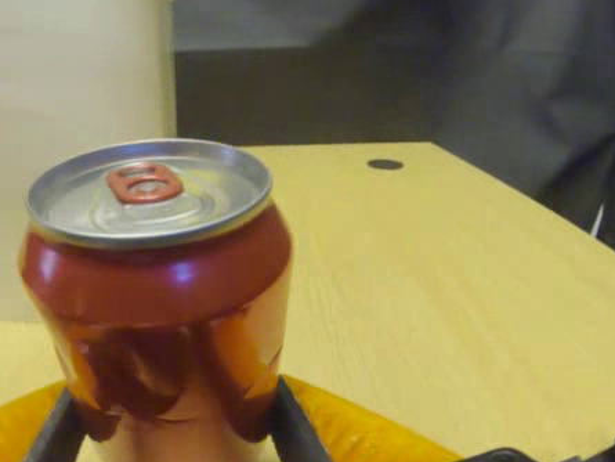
Estimate depth: the bin at (x=25, y=108).

7.8in

Check whether the distance from the camera to the surface at (x=64, y=97) exceeds 15in. Return a boolean.

False

Given the red pop can at (x=156, y=309) and the surface at (x=372, y=371), return the one farther from the camera.

The surface at (x=372, y=371)

